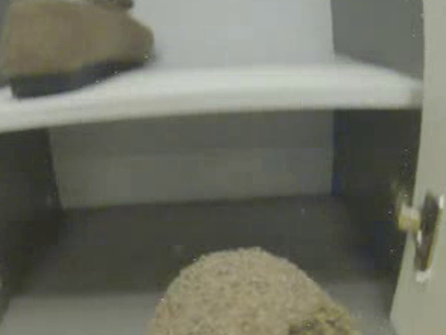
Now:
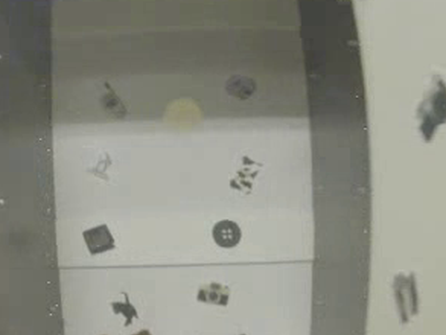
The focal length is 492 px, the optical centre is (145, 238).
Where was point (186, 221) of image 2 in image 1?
out of view
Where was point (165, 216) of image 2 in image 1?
out of view
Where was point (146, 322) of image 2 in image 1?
[128, 11]
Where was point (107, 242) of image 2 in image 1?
out of view
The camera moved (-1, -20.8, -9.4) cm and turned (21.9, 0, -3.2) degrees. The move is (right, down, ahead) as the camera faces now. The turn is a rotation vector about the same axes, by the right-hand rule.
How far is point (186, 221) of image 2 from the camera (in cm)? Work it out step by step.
In image 1: out of view, so can't triangulate
Depth: about 62.6 cm
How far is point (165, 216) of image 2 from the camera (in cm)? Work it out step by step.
In image 1: out of view, so can't triangulate
Depth: about 62.8 cm
